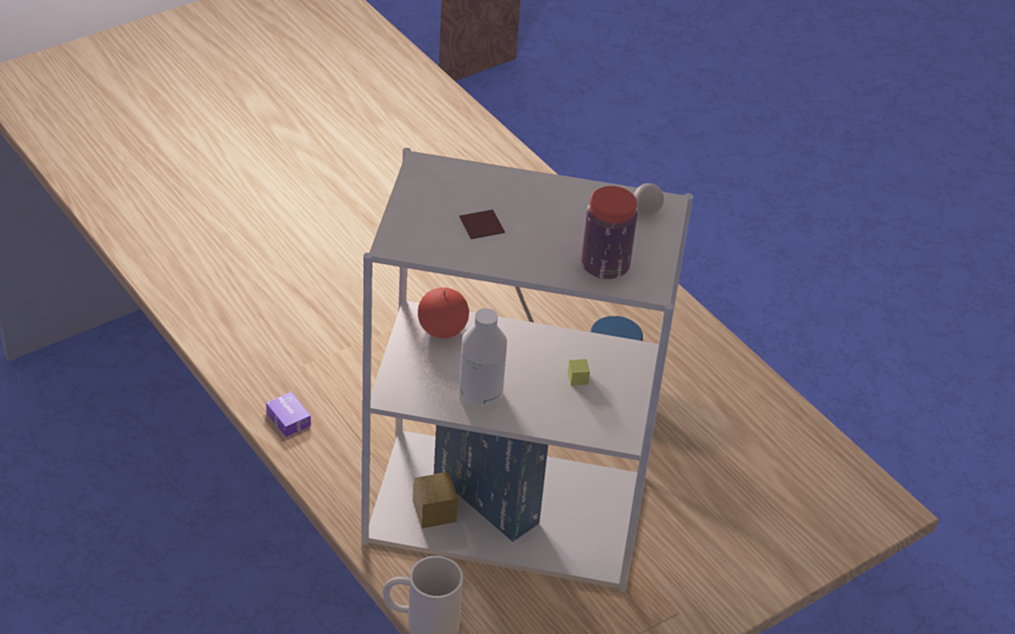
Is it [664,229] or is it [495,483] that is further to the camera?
[495,483]

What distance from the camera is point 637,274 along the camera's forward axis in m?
2.242

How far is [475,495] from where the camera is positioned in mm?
2641

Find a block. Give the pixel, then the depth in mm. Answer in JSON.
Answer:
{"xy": [434, 499], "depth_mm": 2601}

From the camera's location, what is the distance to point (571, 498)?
2.688m

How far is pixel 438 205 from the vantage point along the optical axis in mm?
2316

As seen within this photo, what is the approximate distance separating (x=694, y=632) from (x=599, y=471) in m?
0.311

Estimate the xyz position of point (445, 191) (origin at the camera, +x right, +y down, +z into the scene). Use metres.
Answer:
(-0.081, -0.163, 2.338)

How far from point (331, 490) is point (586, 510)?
0.380m

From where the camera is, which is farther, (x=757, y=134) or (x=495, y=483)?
(x=757, y=134)

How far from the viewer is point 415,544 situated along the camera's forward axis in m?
2.606

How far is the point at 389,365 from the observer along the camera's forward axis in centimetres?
248.4

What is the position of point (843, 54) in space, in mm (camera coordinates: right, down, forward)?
(918, -718, 4924)

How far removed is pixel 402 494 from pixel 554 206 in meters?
0.576

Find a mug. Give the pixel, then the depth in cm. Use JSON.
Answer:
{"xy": [430, 596], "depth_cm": 242.3}

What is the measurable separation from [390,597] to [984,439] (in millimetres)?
1844

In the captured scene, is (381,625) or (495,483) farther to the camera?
(381,625)

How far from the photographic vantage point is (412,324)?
2.547m

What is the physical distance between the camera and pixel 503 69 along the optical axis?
4.776 metres
